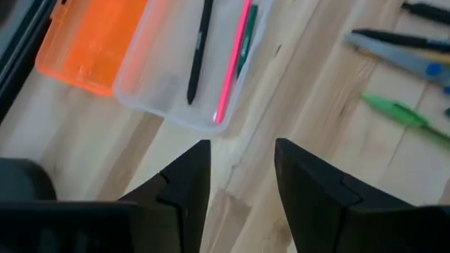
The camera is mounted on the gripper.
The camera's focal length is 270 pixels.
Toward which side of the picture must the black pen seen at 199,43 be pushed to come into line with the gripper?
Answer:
Right.
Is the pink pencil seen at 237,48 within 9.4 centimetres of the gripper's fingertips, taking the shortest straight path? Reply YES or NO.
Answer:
NO.
